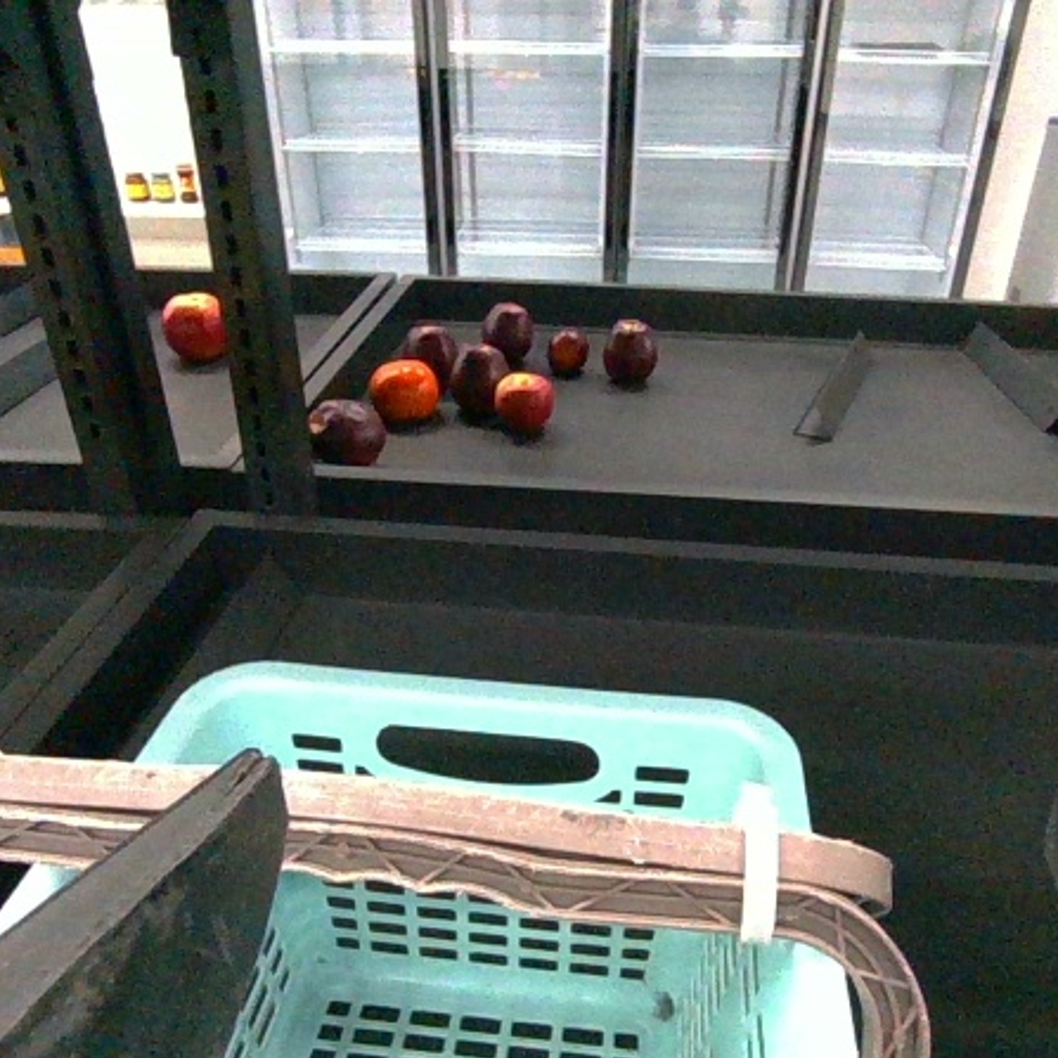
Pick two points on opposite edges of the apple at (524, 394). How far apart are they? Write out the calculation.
True size ≈ 7.5 cm
Endpoints: (524, 372), (524, 434)
Size in pixels = 434 − 372 = 62 px
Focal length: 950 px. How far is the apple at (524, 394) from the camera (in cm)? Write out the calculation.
Depth = focal length × true size / size in pixels = 950 × 7.5 / 62 = 114.9 cm
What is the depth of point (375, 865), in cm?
23.1
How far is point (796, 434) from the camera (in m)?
1.197
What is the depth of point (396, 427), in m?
1.199
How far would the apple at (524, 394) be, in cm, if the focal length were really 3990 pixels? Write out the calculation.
Depth = focal length × true size / size in pixels = 3990 × 7.5 / 62 = 482.7 cm
